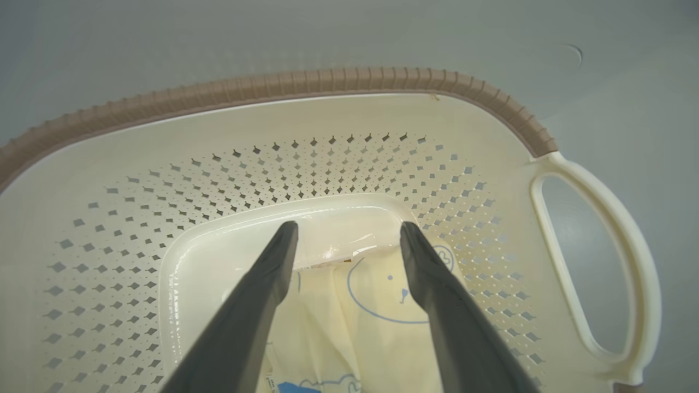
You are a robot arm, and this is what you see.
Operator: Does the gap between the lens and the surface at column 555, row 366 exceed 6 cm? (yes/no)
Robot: yes
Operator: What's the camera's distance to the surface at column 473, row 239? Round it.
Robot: Around 19 cm.
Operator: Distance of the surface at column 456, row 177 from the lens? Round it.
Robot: That's 18 cm.
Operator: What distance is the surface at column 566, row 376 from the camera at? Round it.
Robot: The depth is 13 cm.
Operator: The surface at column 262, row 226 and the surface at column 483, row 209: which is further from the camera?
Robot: Farther: the surface at column 262, row 226
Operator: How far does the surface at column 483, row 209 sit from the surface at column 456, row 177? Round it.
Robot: 3 cm or so.
